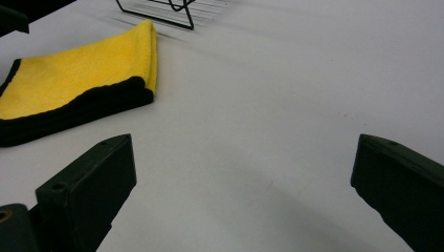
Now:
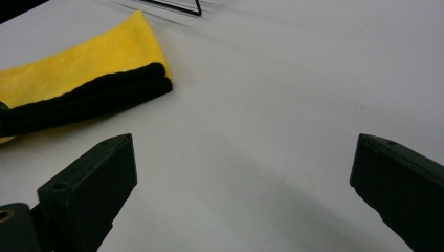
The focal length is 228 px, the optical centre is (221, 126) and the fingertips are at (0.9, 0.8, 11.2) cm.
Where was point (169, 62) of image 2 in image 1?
[160, 73]
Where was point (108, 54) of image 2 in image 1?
[110, 56]
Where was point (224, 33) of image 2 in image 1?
[215, 46]
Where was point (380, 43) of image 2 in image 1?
[363, 55]
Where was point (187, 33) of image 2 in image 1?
[179, 45]
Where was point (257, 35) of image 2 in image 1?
[246, 47]
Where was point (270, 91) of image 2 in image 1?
[257, 101]
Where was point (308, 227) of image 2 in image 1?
[298, 231]
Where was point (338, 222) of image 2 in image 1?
[327, 225]
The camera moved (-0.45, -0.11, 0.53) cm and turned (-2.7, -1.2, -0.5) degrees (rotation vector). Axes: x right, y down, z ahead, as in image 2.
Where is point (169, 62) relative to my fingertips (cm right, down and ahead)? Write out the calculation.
Match in image 1: (160, 73)
Lens distortion: small
Corrected for the turn = (160, 73) rotated by (2.7, 1.2, 0.5) degrees = (165, 61)
Shift in x = 165 − 169 = -4 px, too small to triangulate
Depth by eye ≈ 25.6 cm
Right of the camera = (x − centre x) × depth / focal length = (169 − 221) × 25.6 / 228 = -5.8 cm
Down from the camera = (y − centre y) × depth / focal length = (62 − 126) × 25.6 / 228 = -7.2 cm
Offset = (right, down, depth) − fingertips = (-5.8, -7.2, 25.6) − (0.9, 0.8, 11.2) = (-6.7, -8.0, 14.4) cm
Would closing now pinch that exact spot? no
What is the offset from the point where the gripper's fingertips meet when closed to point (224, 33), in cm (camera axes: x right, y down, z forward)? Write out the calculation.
Match in image 1: (215, 46)
Lens distortion: small
Corrected for the turn = (215, 46) rotated by (2.7, 1.2, 0.5) degrees = (220, 34)
Shift in x = 220 − 224 = -4 px, too small to triangulate
Depth by eye ≈ 27.0 cm
Right of the camera = (x − centre x) × depth / focal length = (224 − 221) × 27.0 / 228 = 0.4 cm
Down from the camera = (y − centre y) × depth / focal length = (33 − 126) × 27.0 / 228 = -11.0 cm
Offset = (right, down, depth) − fingertips = (0.4, -11.0, 27.0) − (0.9, 0.8, 11.2) = (-0.5, -11.8, 15.8) cm
Would closing now pinch that exact spot? no
